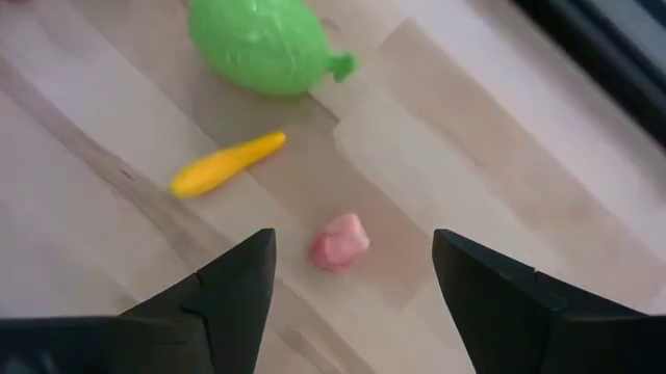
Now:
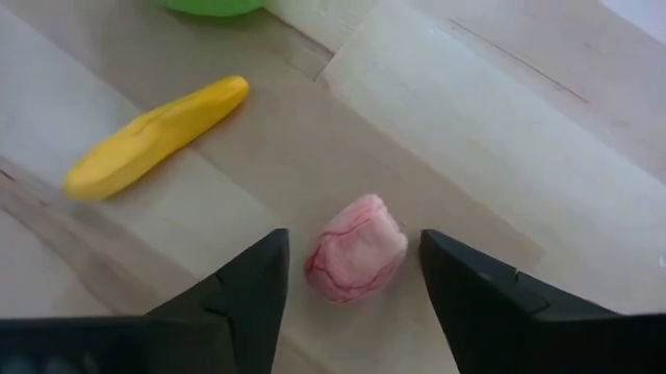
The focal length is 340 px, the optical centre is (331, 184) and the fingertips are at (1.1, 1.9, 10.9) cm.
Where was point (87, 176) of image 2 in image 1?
[186, 183]
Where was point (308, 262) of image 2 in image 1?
[311, 247]
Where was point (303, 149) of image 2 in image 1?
[315, 179]
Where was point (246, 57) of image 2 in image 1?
[286, 118]
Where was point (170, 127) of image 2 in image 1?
[236, 159]
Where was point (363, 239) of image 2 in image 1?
[344, 239]
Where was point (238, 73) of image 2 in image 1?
[281, 129]
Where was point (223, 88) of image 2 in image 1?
[272, 140]
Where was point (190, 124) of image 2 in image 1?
[249, 158]
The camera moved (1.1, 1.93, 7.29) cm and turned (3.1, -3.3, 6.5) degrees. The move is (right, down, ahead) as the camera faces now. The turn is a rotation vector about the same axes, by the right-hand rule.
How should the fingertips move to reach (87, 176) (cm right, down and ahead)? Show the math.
Match in image 1: (186, 183)
Lens distortion: small
Without the rotation = (186, 183) rotated by (-3.1, 3.3, -6.5) degrees = (210, 216)
Shift in x = 210 - 87 = 123 px
Pixels from centre = 210 - 331 = -121 px
Depth = (focal length * move right - pixels from centre * move ahead) / shift = (340 * 1.1 - (-121) * 7.29) / 123 = (374 - (-882.09)) / 123 = 1256.09 / 123 = 10.2 cm
Right of the camera = (x - centre x) * depth / focal length = (87 - 331) * 10.2 / 340 = -7.3 cm
Down from the camera = (y - centre y) * depth / focal length = (176 - 184) * 10.2 / 340 = -0.2 cm
Offset = (right, down, depth) - fingertips = (-7.3, -0.2, 10.2) - (1.1, 1.9, 10.9) = (-8.4, -2.1, -0.7) cm
Between the fingers? no
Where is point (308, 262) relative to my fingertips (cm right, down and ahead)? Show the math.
Match in image 1: (311, 247)
Lens distortion: small
Without the rotation = (311, 247) rotated by (-3.1, 3.3, -6.5) degrees = (339, 267)
Shift in x = 339 - 308 = 31 px
Pixels from centre = 339 - 331 = 8 px
Depth = (focal length * move right - pixels from centre * move ahead) / shift = (340 * 1.1 - 8 * 7.29) / 31 = (374 - 58.32) / 31 = 315.68 / 31 = 10.2 cm
Right of the camera = (x - centre x) * depth / focal length = (308 - 331) * 10.2 / 340 = -0.7 cm
Down from the camera = (y - centre y) * depth / focal length = (262 - 184) * 10.2 / 340 = 2.3 cm
Offset = (right, down, depth) - fingertips = (-0.7, 2.3, 10.2) - (1.1, 1.9, 10.9) = (-1.8, 0.4, -0.7) cm
Between the fingers? yes
